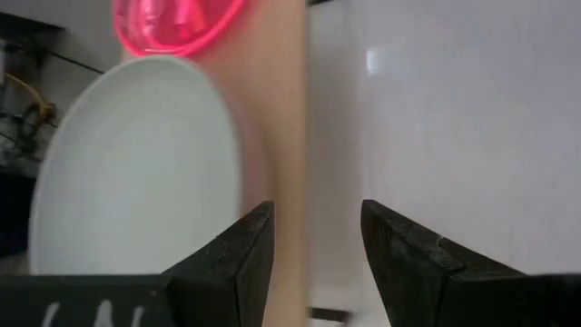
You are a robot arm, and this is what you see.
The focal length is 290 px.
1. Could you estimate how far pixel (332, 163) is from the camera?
Around 13.8 inches.
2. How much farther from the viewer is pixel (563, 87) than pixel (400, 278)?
Around 8.1 inches.
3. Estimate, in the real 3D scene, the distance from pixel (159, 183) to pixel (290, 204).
Around 3.8 inches.
